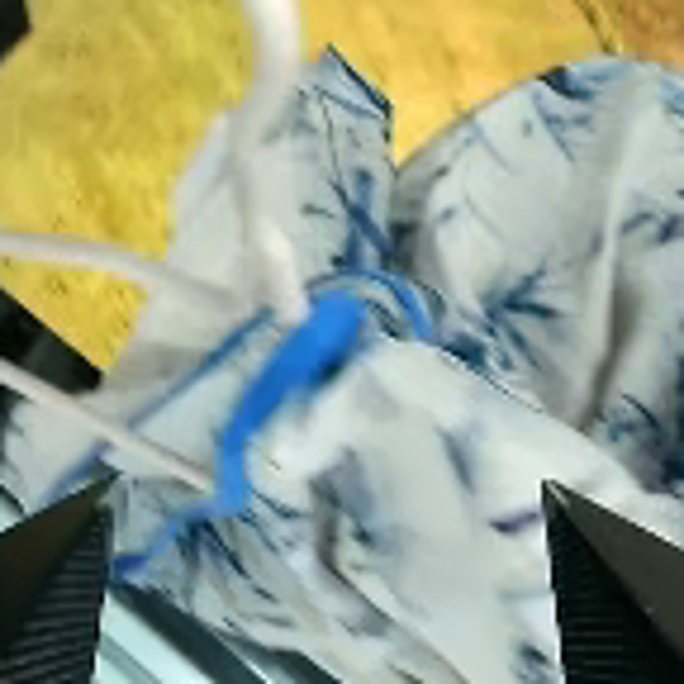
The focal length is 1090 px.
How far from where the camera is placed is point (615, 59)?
0.439 meters

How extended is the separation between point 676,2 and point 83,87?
242 mm

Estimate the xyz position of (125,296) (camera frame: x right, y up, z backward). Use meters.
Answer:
(-0.089, 0.019, -0.449)

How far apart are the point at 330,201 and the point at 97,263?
3.83 inches

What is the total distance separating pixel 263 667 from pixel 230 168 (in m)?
0.203

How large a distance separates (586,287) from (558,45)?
0.342 feet

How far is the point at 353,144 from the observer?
43.2 centimetres

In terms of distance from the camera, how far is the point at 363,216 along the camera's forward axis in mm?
431

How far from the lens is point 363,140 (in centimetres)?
43.3

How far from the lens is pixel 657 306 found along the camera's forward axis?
396 millimetres

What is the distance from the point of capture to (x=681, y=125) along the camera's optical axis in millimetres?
425

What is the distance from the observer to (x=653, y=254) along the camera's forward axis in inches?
16.00

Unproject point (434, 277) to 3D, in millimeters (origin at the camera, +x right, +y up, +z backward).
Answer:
(35, 24, -417)

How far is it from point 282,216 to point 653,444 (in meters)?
0.165

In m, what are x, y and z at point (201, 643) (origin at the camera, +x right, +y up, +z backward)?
(-0.058, -0.125, -0.447)

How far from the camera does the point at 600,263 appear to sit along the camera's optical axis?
1.337 ft

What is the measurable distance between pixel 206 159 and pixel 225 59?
43 millimetres

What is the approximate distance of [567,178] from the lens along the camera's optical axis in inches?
16.91
